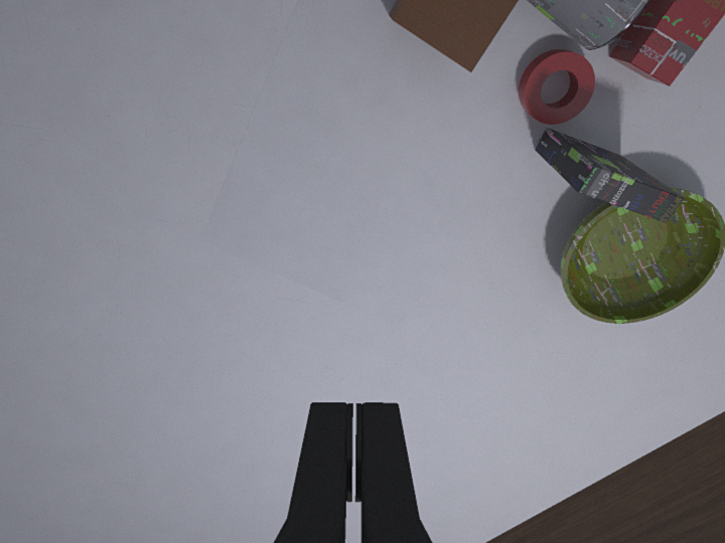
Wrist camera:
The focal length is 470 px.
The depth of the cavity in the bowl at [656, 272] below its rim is 3.8cm.
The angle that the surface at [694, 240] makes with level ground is 46 deg.
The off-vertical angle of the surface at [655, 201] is 90 deg.
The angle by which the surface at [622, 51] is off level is 90 deg.
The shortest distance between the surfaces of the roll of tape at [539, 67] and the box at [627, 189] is 0.7cm.
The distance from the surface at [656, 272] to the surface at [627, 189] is 20.6cm.
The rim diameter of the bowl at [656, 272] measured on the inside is 14.8cm.
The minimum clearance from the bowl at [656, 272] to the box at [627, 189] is 0.5cm.
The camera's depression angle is 58 deg.
